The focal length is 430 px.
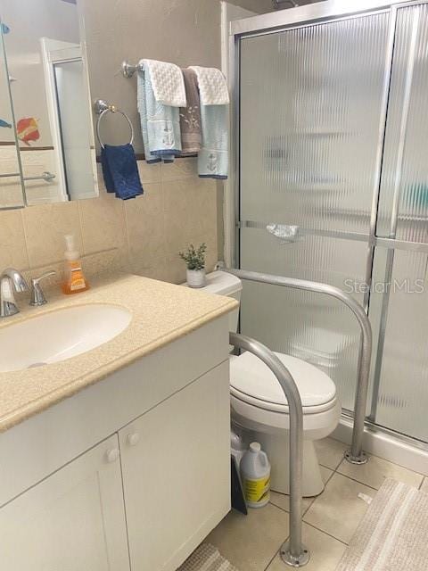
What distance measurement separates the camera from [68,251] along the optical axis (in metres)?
1.32

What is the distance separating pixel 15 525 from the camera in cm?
79

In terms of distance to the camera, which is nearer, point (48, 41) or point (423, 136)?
point (48, 41)

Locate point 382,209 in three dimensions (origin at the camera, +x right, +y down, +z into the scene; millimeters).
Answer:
(637, -289, 1620)

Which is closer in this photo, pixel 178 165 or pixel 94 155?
pixel 94 155

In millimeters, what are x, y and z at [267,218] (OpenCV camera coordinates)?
(245, -310, 1971)

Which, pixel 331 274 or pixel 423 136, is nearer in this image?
pixel 423 136

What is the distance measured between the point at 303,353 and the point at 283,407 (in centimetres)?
61

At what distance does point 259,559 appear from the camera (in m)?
1.40

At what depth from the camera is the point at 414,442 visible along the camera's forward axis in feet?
5.82

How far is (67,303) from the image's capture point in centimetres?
125

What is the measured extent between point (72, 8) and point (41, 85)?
256mm

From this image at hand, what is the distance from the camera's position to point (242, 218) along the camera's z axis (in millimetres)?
2039

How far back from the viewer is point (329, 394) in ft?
4.96

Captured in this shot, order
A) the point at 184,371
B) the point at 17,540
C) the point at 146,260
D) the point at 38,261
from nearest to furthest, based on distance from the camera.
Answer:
1. the point at 17,540
2. the point at 184,371
3. the point at 38,261
4. the point at 146,260

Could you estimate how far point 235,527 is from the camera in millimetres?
1520

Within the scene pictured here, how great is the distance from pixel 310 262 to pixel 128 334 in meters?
1.08

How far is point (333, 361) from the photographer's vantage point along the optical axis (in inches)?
76.9

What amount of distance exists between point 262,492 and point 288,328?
75 centimetres

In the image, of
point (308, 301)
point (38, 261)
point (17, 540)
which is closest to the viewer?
point (17, 540)

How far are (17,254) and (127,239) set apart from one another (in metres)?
0.41

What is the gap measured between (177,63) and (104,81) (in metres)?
0.36

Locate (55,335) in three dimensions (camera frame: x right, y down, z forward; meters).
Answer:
(-0.45, 0.14, 1.22)
